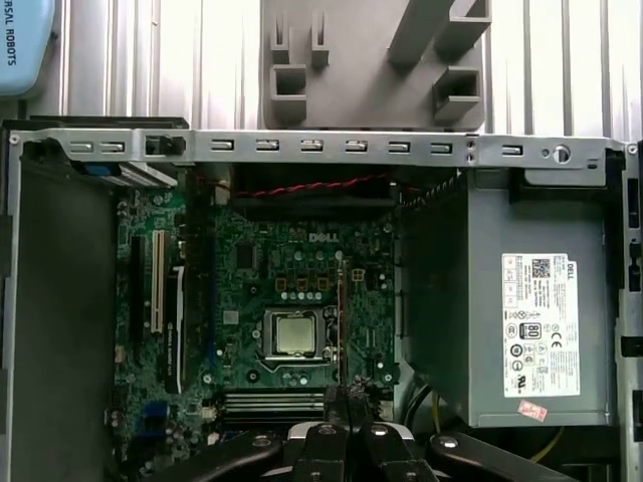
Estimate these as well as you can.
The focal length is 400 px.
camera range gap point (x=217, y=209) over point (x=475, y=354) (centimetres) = 14
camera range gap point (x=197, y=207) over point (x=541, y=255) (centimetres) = 8
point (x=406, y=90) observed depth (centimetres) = 37
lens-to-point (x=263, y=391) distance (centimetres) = 35
